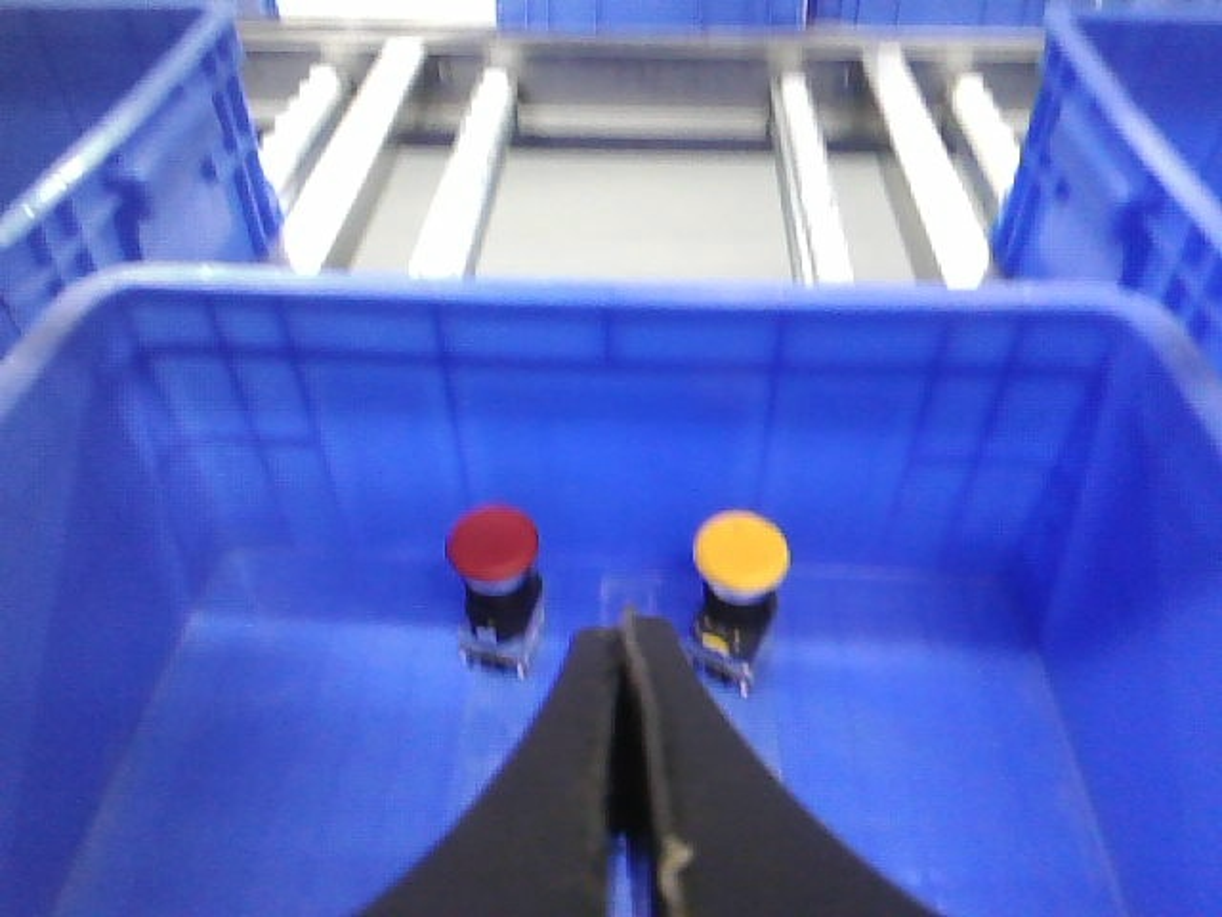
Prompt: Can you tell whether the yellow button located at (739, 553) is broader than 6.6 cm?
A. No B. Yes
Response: A.

